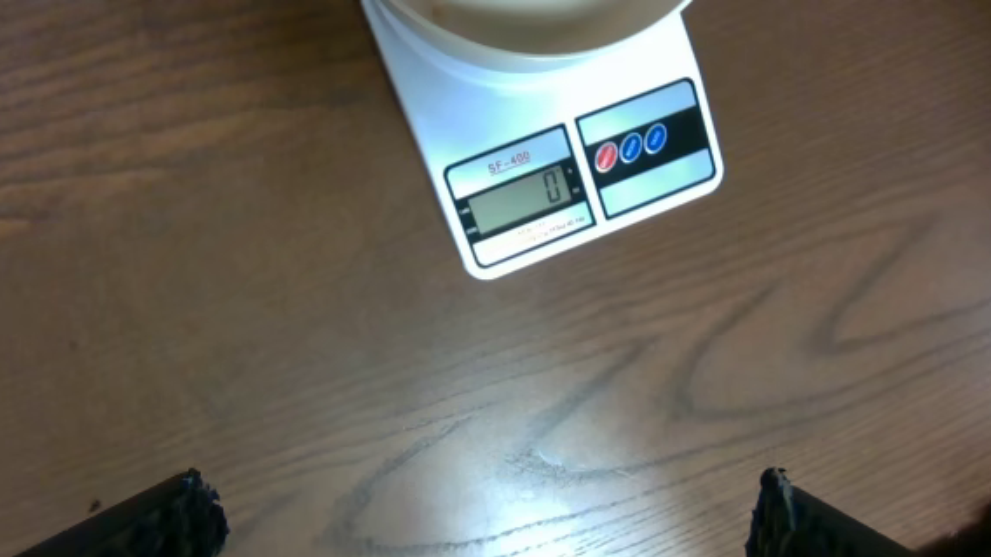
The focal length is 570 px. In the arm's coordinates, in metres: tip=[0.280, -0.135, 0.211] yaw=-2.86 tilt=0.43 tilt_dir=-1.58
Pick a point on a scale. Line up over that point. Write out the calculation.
Scale: at (569, 149)
Where the gripper would land: (438, 358)
Offset right in the picture: about 0.064 m
Offset up in the picture: about 0.111 m
Picture right, in the arm's axes = (cos(yaw), sin(yaw)) = (cos(-2.86), sin(-2.86)) = (-0.961, -0.278)
Picture up, in the arm's axes = (-sin(yaw), cos(yaw)) = (0.278, -0.961)
Move = offset right * picture right + offset up * picture up = 0.064 * (-0.961, -0.278) + 0.111 * (0.278, -0.961) = (-0.031, -0.124) m
Goal = tip + move = (0.280, -0.135) + (-0.031, -0.124) = (0.249, -0.259) m
Length of the move = sqrt((-0.031)^2 + (-0.124)^2) = 0.128 m
Lined up already (within 0.02 m)? 0.128 >= 0.02, so no
